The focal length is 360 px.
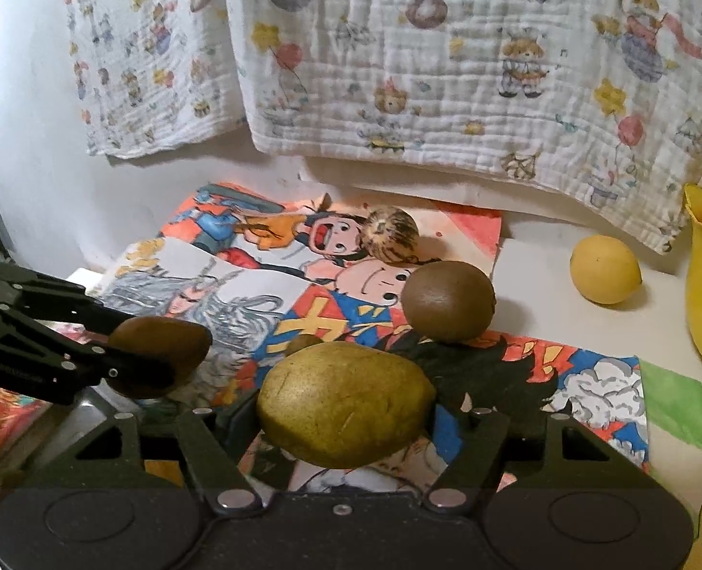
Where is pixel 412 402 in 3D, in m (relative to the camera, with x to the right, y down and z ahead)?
(0.021, 0.039, 0.115)

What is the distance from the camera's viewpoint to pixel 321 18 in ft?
0.863

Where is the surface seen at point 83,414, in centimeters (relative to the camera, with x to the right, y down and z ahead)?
(-20.6, 9.6, 20.8)

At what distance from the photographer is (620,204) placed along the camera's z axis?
0.784 feet

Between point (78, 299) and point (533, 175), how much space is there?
36.1 cm

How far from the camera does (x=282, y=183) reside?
450 millimetres

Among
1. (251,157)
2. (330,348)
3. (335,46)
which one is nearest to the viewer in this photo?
(330,348)

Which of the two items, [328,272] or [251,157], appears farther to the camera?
[251,157]

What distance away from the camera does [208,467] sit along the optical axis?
0.062 m

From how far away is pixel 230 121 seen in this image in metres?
0.389

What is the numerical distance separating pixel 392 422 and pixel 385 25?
310mm

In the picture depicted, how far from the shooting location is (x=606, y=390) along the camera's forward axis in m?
0.179

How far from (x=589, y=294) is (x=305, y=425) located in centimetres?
24.9

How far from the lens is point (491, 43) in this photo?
229 mm

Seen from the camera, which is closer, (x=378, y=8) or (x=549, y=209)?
(x=378, y=8)

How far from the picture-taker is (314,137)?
1.061ft

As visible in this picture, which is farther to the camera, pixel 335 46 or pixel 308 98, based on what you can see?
pixel 308 98

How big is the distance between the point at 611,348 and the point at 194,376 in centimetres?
30.1

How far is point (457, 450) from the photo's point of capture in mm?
92

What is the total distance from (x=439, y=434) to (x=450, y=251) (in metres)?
0.247

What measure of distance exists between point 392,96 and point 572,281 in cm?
22.9

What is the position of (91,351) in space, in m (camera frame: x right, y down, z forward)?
(-0.126, 0.030, 0.141)

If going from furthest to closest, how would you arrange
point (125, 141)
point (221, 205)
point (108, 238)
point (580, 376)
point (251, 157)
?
1. point (108, 238)
2. point (125, 141)
3. point (251, 157)
4. point (221, 205)
5. point (580, 376)
